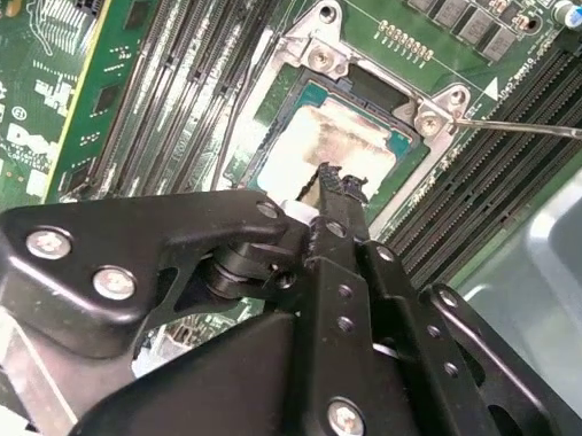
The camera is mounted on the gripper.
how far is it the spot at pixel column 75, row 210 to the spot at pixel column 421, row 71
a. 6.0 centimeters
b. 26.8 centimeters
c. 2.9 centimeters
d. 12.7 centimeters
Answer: d
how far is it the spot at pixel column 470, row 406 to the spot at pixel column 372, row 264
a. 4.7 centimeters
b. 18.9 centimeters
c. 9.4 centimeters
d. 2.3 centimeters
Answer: a
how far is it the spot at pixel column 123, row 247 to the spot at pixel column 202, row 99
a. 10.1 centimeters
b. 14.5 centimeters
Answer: a
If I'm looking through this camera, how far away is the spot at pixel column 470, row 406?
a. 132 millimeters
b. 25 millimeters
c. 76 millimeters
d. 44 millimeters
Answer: c
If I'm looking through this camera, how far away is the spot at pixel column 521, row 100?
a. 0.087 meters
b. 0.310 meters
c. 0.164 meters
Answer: c
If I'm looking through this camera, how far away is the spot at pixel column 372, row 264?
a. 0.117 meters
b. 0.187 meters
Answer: a
